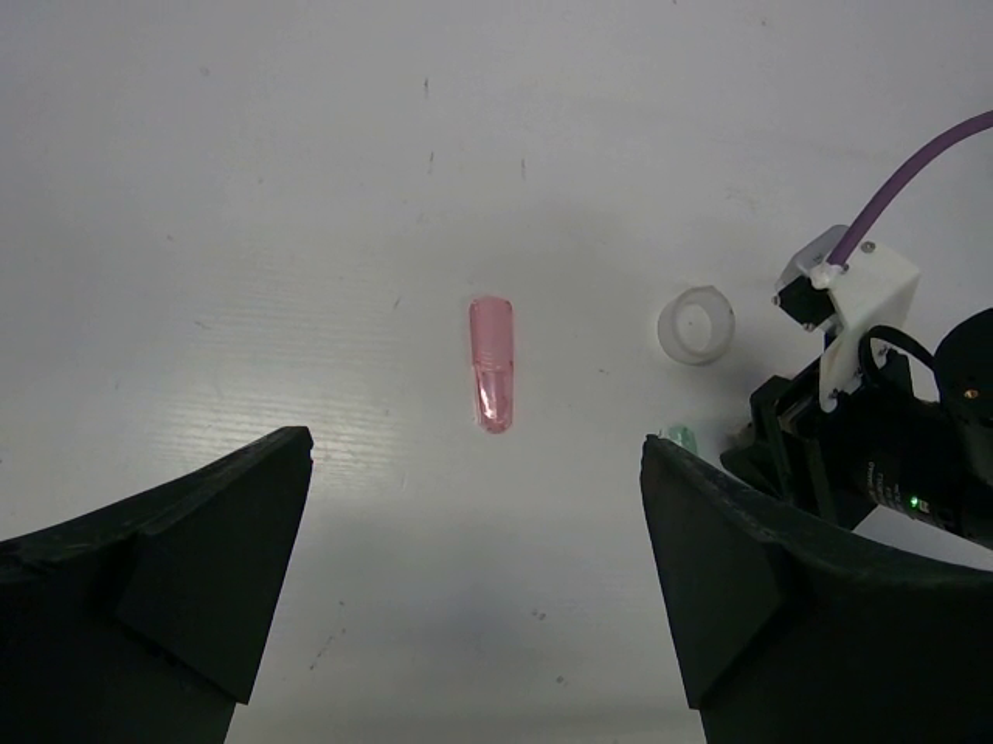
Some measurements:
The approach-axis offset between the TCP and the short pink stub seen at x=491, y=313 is 0.195 m.
